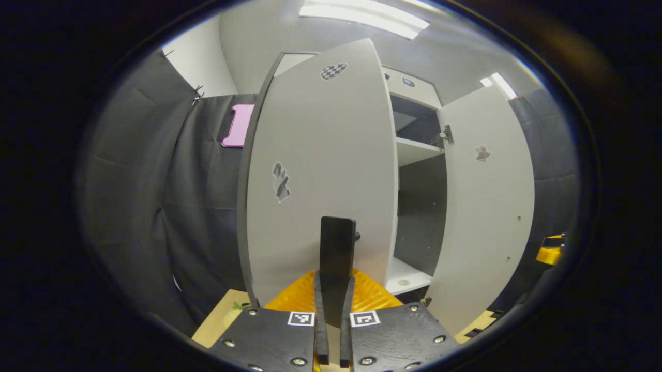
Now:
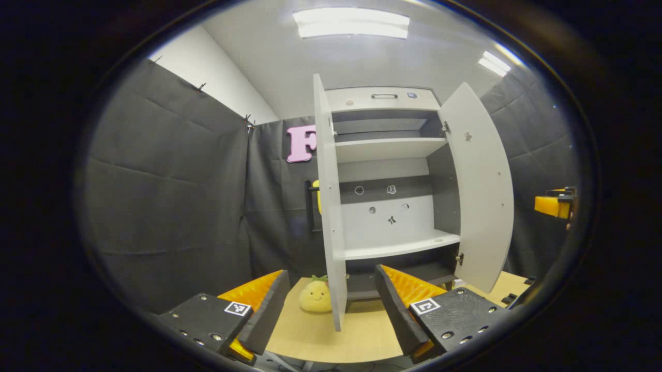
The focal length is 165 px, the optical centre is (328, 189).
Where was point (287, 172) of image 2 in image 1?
[218, 159]
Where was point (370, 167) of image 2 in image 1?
hidden
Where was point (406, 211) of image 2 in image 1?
hidden
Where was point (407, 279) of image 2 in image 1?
on the gripper
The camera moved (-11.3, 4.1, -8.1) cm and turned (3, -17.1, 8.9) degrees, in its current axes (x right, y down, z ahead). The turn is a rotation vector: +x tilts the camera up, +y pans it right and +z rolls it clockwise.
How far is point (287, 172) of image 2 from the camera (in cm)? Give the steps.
Same point in image 1: (218, 159)
Lens distortion: too large to triangulate
Estimated depth ~ 99.6 cm
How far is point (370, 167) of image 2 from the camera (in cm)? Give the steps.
Same point in image 1: hidden, so can't triangulate
Estimated depth ~ 64.9 cm
